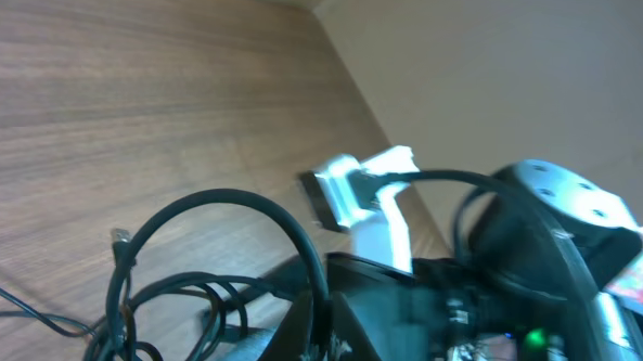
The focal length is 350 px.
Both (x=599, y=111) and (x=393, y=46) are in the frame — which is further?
(x=393, y=46)

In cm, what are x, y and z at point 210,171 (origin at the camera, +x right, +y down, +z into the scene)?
(-14.1, -1.1, 45.2)

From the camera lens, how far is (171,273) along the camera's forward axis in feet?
1.189

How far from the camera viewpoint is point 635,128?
624 millimetres

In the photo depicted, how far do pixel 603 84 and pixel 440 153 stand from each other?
31.9cm

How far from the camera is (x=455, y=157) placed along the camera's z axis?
793 mm

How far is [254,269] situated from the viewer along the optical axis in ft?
1.429

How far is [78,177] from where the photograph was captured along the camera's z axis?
0.338 metres

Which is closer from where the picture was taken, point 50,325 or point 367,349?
point 367,349

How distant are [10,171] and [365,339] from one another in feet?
1.199

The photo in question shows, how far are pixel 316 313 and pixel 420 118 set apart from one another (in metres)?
0.786

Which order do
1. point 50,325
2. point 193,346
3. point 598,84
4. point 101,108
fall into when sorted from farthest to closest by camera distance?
1. point 598,84
2. point 101,108
3. point 193,346
4. point 50,325

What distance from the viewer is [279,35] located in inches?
28.14

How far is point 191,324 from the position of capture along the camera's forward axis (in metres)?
0.353

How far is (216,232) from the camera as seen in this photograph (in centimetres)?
42.0

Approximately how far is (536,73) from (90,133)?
2.453 ft

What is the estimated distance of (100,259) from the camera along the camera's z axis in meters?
0.321

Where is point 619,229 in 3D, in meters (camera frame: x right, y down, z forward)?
(0.142, 0.023, 0.164)

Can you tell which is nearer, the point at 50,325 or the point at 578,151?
the point at 50,325

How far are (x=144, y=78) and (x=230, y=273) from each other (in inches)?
10.39

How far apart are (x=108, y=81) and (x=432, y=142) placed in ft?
2.120

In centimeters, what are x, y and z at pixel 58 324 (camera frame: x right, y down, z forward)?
(-21.2, 11.6, 28.0)

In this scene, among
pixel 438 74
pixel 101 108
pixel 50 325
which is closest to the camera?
pixel 50 325
